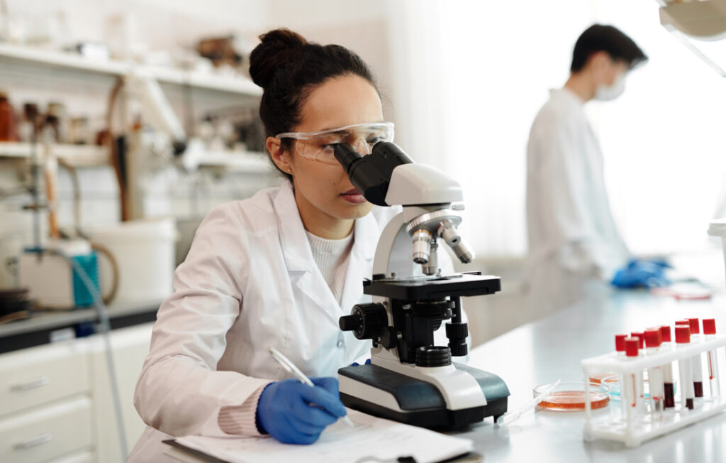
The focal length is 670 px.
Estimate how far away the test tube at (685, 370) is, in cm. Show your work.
Endpoints: (681, 324), (687, 408)
True span ~ 11.9 cm
Span in pixels = sqrt((687 - 681)**2 + (408 - 324)**2) = 84 px
Distance from the camera = focal length * true span / span in pixels = 670 * 11.9 / 84 = 94.9 cm
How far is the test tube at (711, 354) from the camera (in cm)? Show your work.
Endpoints: (708, 318), (716, 394)
True span ~ 11.5 cm
Span in pixels = sqrt((716 - 708)**2 + (394 - 318)**2) = 76 px
Distance from the camera = focal length * true span / span in pixels = 670 * 11.5 / 76 = 101.4 cm
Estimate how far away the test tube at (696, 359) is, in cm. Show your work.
Endpoints: (693, 318), (699, 397)
True span ~ 11.6 cm
Span in pixels = sqrt((699 - 693)**2 + (397 - 318)**2) = 79 px
Distance from the camera = focal length * true span / span in pixels = 670 * 11.6 / 79 = 98.4 cm
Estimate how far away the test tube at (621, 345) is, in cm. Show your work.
Endpoints: (621, 333), (618, 355)
True span ~ 3.0 cm
Span in pixels = sqrt((621 - 618)**2 + (355 - 333)**2) = 22 px
Distance from the camera = focal length * true span / span in pixels = 670 * 3.0 / 22 = 91.4 cm
